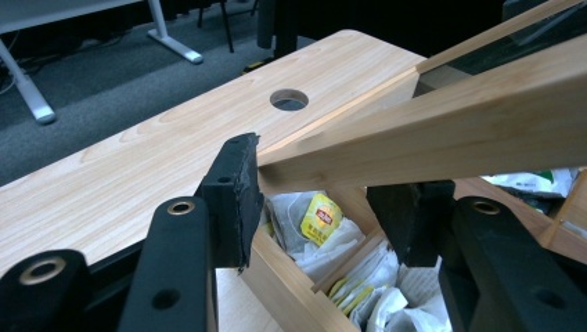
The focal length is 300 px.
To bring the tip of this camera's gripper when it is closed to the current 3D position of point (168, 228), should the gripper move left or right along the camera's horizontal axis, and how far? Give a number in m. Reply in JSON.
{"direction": "left", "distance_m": 0.037}

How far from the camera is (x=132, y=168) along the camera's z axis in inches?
11.63

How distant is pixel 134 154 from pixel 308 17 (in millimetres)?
1332

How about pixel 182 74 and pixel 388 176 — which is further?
pixel 182 74

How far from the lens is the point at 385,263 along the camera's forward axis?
18.7 cm

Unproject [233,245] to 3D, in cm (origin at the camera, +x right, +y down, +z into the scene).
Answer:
(-1.7, 2.2, 8.3)

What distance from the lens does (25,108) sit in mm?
1348

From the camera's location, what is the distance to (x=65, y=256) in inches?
2.30

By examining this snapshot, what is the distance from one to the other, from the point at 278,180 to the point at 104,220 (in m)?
0.211

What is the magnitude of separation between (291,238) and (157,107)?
4.625ft

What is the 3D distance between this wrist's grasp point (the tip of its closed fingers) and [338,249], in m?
0.077

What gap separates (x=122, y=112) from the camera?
136.6 cm

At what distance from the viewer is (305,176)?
10.0 centimetres

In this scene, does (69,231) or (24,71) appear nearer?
(69,231)

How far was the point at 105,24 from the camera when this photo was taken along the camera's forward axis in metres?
1.824

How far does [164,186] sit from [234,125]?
10.8cm

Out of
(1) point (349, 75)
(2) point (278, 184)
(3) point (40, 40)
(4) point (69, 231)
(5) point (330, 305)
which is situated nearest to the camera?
(2) point (278, 184)

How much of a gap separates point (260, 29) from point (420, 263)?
1.455 meters

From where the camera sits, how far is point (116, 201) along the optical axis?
0.267 m

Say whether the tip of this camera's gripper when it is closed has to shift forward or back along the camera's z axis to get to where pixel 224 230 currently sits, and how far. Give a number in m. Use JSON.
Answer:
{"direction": "back", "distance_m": 0.029}

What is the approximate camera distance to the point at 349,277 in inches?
6.82

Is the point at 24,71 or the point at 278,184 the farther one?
the point at 24,71

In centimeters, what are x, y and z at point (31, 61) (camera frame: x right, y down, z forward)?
(-138.2, -55.3, 157.1)

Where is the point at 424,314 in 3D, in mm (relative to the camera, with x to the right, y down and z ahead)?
(68, 77, 155)

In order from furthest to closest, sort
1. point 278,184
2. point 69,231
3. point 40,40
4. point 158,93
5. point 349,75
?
point 40,40 → point 158,93 → point 349,75 → point 69,231 → point 278,184

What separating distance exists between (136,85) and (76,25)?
62.2 centimetres

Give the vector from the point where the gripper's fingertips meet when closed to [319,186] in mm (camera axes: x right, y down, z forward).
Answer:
(-1, 5, -13)
